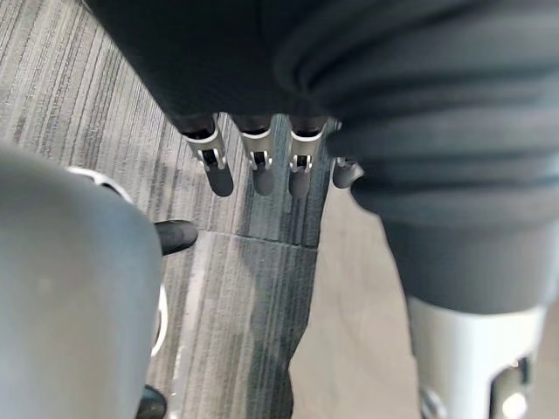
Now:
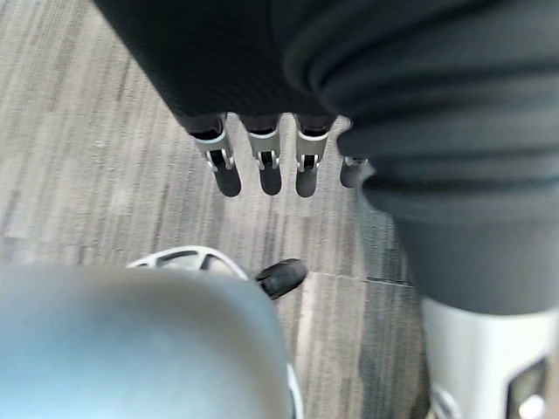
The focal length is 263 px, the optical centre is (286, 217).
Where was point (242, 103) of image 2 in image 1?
on the gripper
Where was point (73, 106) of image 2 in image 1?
out of view
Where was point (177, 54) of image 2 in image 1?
on the gripper
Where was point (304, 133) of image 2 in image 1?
on the gripper
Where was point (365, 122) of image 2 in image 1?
on the gripper
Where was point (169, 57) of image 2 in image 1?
on the gripper
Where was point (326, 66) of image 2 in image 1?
on the gripper
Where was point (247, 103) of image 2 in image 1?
on the gripper
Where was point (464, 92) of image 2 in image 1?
on the gripper
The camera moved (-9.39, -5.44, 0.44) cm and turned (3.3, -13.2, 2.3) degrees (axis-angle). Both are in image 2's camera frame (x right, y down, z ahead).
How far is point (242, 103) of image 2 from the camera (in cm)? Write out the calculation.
Same point in image 1: it moves with the camera, so can't triangulate
Depth ~ 8.1 cm
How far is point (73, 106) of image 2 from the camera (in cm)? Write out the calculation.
Same point in image 1: out of view, so can't triangulate
Depth ~ 60.8 cm
